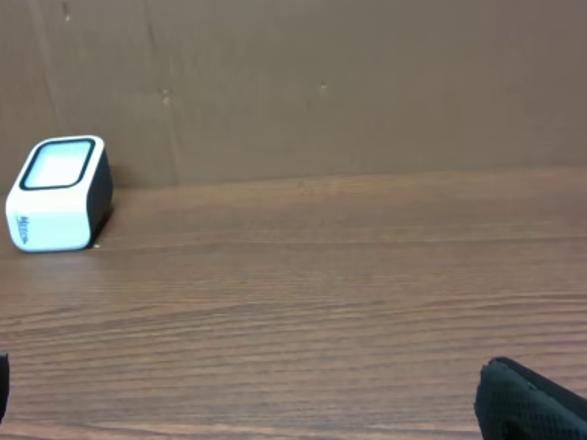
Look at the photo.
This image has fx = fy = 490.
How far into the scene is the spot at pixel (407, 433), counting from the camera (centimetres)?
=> About 30.0 cm from the camera.
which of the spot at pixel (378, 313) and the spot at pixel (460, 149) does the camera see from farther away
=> The spot at pixel (460, 149) is the farther one.
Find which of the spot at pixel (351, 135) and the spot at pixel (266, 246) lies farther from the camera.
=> It's the spot at pixel (351, 135).
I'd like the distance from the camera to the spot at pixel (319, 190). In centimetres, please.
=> Close to 60.3 cm.
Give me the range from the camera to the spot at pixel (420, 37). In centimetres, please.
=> Its depth is about 55.9 cm.
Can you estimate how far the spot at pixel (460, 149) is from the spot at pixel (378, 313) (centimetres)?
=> Roughly 30.7 cm.
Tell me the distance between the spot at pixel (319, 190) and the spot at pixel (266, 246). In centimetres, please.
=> Around 13.8 cm.
